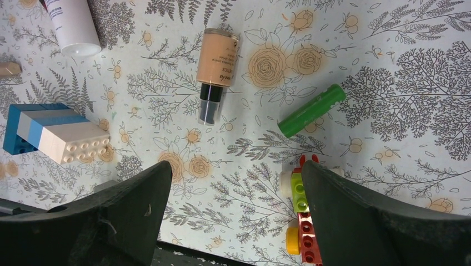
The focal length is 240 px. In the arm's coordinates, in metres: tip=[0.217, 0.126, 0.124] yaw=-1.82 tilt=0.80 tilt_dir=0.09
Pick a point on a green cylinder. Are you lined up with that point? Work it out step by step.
Green cylinder: at (317, 106)
Spot straight below the gripper: (272, 138)
Offset right in the image ≈ 0.046 m
Offset up in the image ≈ 0.035 m
Image right, in the arm's axes = (cos(yaw), sin(yaw)) = (cos(-1.82), sin(-1.82)) = (-0.247, -0.969)
Image up, in the arm's axes = (-sin(yaw), cos(yaw)) = (0.969, -0.247)
Move = offset right · image right + offset up · image up = 0.046 · (-0.247, -0.969) + 0.035 · (0.969, -0.247) = (0.023, -0.053) m
Goal = tip + move = (0.217, 0.126) + (0.023, -0.053) = (0.240, 0.073) m
Length of the move = √(0.023² + (-0.053)²) = 0.058 m
Lined up (within 0.02 m)? 0.058 ≥ 0.02, so no
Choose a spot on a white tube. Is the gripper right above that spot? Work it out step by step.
White tube: at (79, 40)
Spot straight below the gripper: (272, 138)
Offset right in the image ≈ -0.223 m
Offset up in the image ≈ 0.114 m
Image right, in the arm's axes = (cos(yaw), sin(yaw)) = (cos(-1.82), sin(-1.82)) = (-0.247, -0.969)
Image up, in the arm's axes = (-sin(yaw), cos(yaw)) = (0.969, -0.247)
Move = offset right · image right + offset up · image up = -0.223 · (-0.247, -0.969) + 0.114 · (0.969, -0.247) = (0.166, 0.188) m
Goal = tip + move = (0.217, 0.126) + (0.166, 0.188) = (0.383, 0.314) m
Length of the move = √(0.166² + 0.188²) = 0.251 m
Lined up (within 0.02 m)? 0.251 ≥ 0.02, so no
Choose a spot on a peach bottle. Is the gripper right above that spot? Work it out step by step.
Peach bottle: at (218, 55)
Spot straight below the gripper: (272, 138)
Offset right in the image ≈ -0.047 m
Offset up in the image ≈ 0.084 m
Image right, in the arm's axes = (cos(yaw), sin(yaw)) = (cos(-1.82), sin(-1.82)) = (-0.247, -0.969)
Image up, in the arm's axes = (-sin(yaw), cos(yaw)) = (0.969, -0.247)
Move = offset right · image right + offset up · image up = -0.047 · (-0.247, -0.969) + 0.084 · (0.969, -0.247) = (0.093, 0.025) m
Goal = tip + move = (0.217, 0.126) + (0.093, 0.025) = (0.310, 0.151) m
Length of the move = √(0.093² + 0.025²) = 0.096 m
Lined up (within 0.02 m)? 0.096 ≥ 0.02, so no
